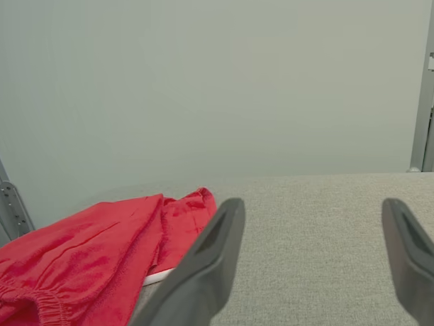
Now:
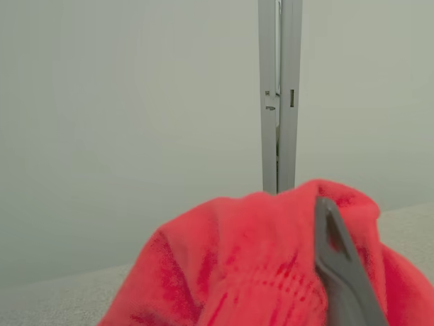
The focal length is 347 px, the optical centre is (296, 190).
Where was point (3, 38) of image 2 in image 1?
[235, 1]
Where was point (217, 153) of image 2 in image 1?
[376, 108]
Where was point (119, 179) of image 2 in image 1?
[294, 123]
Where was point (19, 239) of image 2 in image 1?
[215, 164]
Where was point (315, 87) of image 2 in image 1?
out of view
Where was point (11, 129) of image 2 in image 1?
[227, 74]
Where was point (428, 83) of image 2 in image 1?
out of view
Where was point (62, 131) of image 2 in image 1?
[261, 78]
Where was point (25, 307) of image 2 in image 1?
[245, 182]
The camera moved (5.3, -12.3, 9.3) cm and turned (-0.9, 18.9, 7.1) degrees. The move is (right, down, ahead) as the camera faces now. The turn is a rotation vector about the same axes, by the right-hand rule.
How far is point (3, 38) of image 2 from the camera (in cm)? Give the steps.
Same point in image 1: (235, 1)
Lens distortion: too large to triangulate
Estimated depth ≈ 47.9 cm
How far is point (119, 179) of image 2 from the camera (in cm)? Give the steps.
Same point in image 1: (294, 123)
Lens distortion: small
With the camera's turn undone = (294, 123) rotated by (0.9, -18.9, -7.1) degrees = (166, 121)
Parallax in y = 121 - 179 = -58 px
Pixels from centre = 121 - 190 = -69 px
Depth = (focal length × move down - pixels from centre × move ahead) / parallax = (347 × (-12.3) - (-69) × 9.3) / (-58) = (-4268.1 - (-641.7)) / (-58) = -3626.4 / (-58) = 62.5 cm
